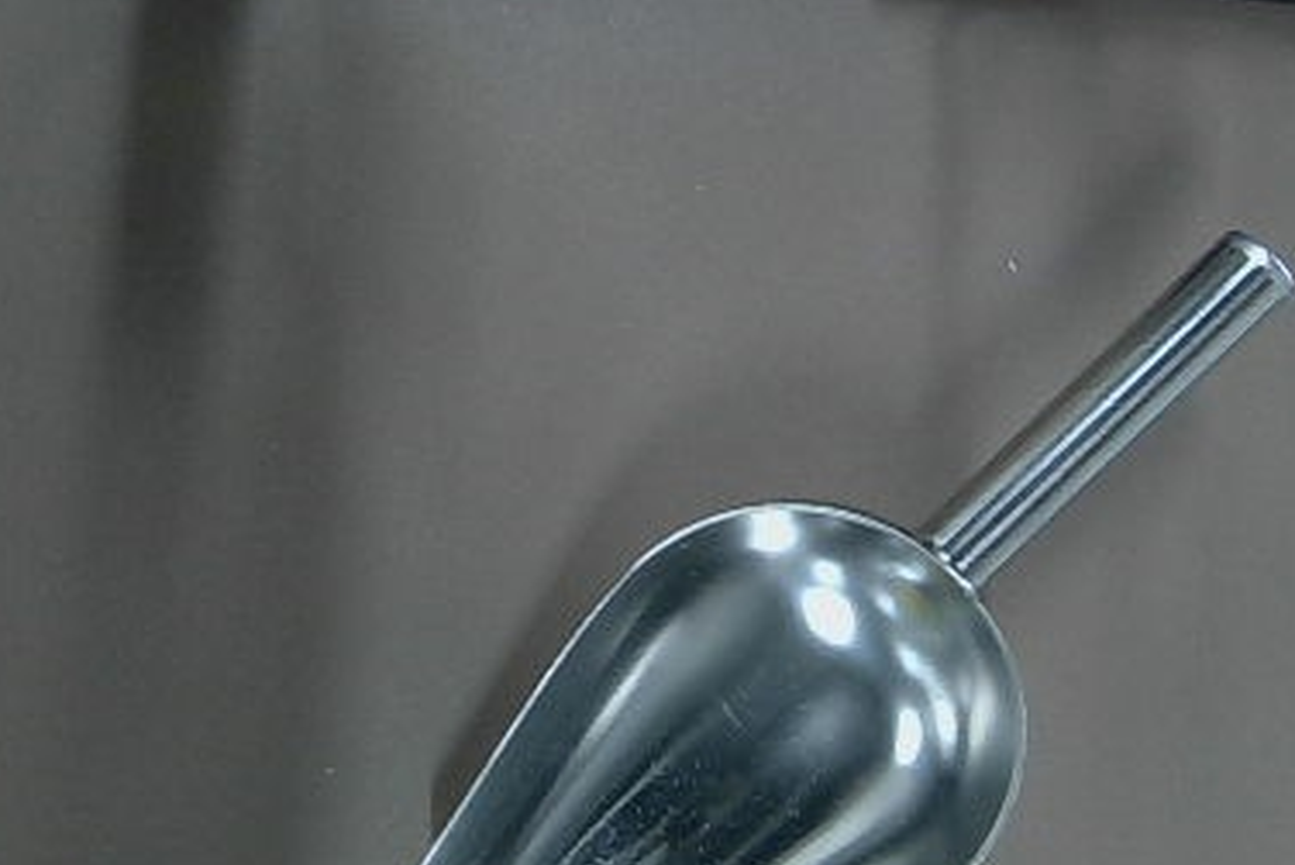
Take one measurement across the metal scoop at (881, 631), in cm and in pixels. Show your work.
Physical size ~ 8.1 cm
Opposite edges: (796, 505), (1005, 817)
Size in the image = sqrt((1005 - 796)**2 + (817 - 505)**2) = 376 px
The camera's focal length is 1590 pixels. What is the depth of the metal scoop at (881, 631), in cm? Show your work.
Depth = focal length * physical size / size in the image = 1590 * 8.1 / 376 = 34.3 cm
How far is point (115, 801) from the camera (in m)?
0.37
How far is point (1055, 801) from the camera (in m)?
0.38
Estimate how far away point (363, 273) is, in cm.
38.3
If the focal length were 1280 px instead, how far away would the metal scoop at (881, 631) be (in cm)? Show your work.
Depth = focal length * physical size / size in the image = 1280 * 8.1 / 376 = 27.6 cm
